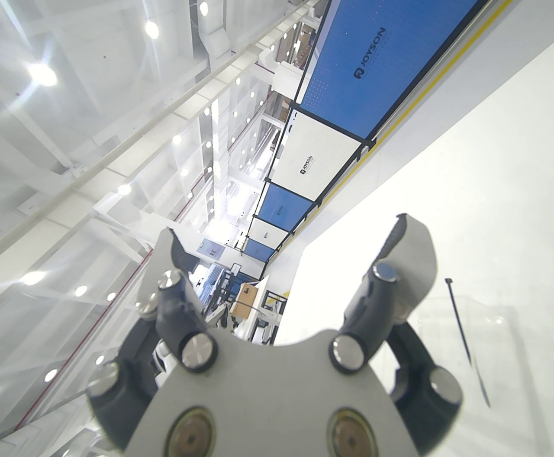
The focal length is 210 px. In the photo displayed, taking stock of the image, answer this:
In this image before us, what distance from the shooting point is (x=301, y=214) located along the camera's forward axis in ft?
12.092

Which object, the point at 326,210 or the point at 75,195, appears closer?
the point at 326,210

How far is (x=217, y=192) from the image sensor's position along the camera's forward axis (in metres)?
6.311

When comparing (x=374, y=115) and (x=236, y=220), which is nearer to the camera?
(x=374, y=115)

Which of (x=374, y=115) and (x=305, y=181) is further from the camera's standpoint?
(x=305, y=181)

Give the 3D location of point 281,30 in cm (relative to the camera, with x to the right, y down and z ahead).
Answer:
(4.3, -604.9, 619.7)

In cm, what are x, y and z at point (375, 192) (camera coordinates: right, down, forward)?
(23.9, -6.6, 48.5)

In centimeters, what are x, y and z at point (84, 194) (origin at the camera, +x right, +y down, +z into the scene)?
(-347.3, -44.5, 339.5)

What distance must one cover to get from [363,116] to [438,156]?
2.184 metres

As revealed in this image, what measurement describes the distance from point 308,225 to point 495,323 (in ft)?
10.632

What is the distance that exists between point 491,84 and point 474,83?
157 millimetres

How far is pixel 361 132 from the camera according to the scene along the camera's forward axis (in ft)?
7.491

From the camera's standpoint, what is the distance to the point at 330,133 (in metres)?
2.388

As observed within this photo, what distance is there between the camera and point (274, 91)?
653.0 cm

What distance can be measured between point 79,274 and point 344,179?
548.1cm

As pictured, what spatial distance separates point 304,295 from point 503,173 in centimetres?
56.2

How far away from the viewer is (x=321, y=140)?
250.4 cm

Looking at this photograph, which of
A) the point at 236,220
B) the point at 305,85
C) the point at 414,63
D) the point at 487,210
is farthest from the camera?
the point at 236,220

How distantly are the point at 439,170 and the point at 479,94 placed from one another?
4.730 feet

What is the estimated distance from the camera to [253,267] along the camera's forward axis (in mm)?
5726

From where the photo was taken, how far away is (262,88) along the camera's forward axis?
6.471 meters

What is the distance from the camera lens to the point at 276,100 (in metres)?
6.538

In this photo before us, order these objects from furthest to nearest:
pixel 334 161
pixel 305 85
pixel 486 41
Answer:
pixel 334 161 → pixel 305 85 → pixel 486 41
